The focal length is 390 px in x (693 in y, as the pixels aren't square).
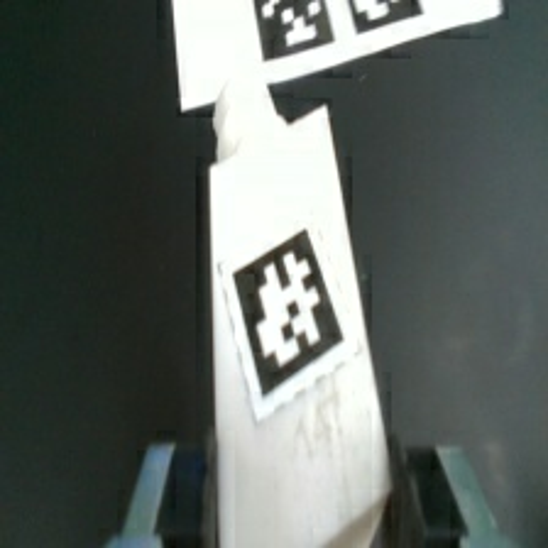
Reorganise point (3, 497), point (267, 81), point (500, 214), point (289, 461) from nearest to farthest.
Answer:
1. point (289, 461)
2. point (3, 497)
3. point (500, 214)
4. point (267, 81)

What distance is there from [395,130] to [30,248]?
0.21 m

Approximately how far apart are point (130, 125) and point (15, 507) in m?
0.13

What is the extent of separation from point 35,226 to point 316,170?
17.8 centimetres

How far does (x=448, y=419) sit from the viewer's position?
0.585ft

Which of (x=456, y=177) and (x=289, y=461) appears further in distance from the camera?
(x=456, y=177)

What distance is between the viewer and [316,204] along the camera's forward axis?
100 mm

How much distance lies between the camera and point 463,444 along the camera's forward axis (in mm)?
175

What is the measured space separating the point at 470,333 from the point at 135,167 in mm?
186

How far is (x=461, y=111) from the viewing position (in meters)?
0.23

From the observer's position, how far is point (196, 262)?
203 mm

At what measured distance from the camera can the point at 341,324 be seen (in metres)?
0.09

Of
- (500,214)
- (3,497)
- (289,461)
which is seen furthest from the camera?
(500,214)

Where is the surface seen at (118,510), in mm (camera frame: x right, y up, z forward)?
(-69, -58, 167)

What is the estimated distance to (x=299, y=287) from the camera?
0.09m

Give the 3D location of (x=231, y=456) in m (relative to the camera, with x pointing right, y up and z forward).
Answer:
(-0.010, -0.023, 0.085)

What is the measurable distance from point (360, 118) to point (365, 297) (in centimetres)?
6.9

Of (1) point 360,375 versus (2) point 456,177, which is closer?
(1) point 360,375

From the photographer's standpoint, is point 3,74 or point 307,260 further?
point 3,74

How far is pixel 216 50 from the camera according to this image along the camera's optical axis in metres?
0.25

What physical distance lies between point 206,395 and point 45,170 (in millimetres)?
126

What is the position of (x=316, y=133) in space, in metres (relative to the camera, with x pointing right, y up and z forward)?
(0.011, 0.021, 0.107)

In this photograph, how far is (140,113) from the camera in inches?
9.25
